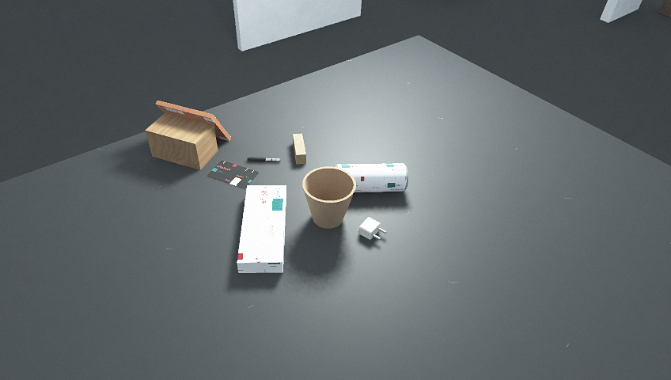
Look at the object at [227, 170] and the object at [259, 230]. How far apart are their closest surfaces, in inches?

0.8

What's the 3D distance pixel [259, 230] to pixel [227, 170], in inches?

7.9

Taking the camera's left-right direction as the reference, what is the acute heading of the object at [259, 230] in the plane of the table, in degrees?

87

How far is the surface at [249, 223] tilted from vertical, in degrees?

90

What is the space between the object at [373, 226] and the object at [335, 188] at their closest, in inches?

1.3

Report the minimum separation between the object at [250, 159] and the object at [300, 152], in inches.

1.2

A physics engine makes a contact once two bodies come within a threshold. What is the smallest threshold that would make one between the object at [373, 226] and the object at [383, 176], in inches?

2.7

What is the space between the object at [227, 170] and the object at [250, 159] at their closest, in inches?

0.7

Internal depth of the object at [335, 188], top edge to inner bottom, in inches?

3.0

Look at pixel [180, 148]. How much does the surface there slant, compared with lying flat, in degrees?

90

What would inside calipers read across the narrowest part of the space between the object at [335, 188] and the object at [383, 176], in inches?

0.7

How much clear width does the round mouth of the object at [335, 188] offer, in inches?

3.2

